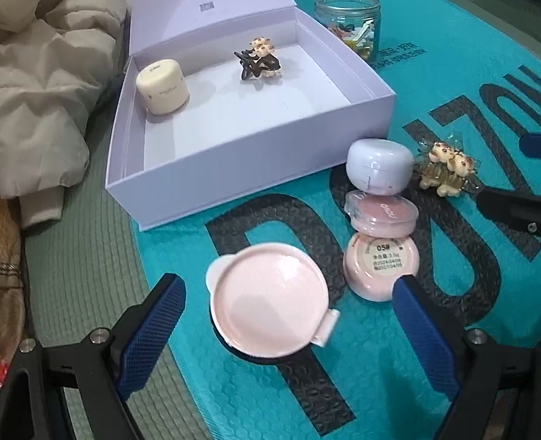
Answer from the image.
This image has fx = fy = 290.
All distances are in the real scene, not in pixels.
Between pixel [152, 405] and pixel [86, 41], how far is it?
Roughly 14.7in in a straight line.
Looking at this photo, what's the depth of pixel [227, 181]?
Its depth is about 8.1in.
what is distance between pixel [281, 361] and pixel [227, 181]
Roughly 5.0in.
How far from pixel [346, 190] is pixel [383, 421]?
Around 6.7in, point to point.
